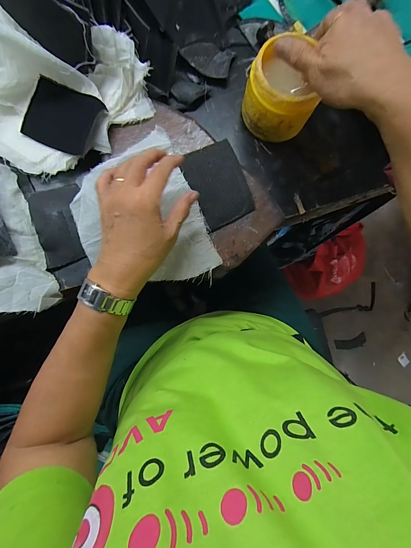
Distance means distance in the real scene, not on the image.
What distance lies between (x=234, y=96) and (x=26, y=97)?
0.285 meters

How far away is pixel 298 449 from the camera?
182mm

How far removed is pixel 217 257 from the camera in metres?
0.341

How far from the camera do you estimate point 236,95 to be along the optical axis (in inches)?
15.66

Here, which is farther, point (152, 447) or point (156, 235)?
point (156, 235)

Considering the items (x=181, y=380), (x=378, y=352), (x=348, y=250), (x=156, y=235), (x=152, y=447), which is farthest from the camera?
(x=378, y=352)

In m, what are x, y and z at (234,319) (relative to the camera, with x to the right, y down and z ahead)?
(0.047, 0.072, 0.425)

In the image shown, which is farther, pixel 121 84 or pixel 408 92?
pixel 121 84

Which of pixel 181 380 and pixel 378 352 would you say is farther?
pixel 378 352

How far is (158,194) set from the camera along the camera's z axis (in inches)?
10.33

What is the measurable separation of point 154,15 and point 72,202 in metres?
0.252

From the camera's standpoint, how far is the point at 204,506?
17.4 centimetres

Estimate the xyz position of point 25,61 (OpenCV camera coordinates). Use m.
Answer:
(-0.227, -0.268, 0.334)

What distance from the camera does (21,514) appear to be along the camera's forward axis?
206 mm

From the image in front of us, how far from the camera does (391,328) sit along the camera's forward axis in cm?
105.5

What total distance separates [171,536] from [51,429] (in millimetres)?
172

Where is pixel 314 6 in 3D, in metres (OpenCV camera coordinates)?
(0.164, -0.400, 0.397)

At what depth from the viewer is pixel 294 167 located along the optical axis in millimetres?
389

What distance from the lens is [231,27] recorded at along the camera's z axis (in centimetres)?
39.7

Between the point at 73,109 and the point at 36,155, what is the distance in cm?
7.8

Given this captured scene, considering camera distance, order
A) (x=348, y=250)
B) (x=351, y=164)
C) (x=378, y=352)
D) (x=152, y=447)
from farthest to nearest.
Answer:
1. (x=378, y=352)
2. (x=348, y=250)
3. (x=351, y=164)
4. (x=152, y=447)

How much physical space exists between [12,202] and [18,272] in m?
0.094

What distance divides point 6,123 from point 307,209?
0.426m
